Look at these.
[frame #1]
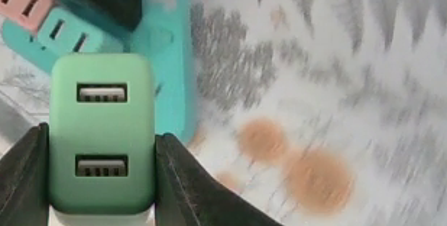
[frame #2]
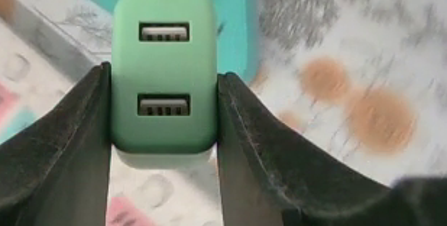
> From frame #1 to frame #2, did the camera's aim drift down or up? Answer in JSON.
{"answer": "down"}
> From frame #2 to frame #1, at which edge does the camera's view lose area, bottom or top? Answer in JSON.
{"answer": "bottom"}
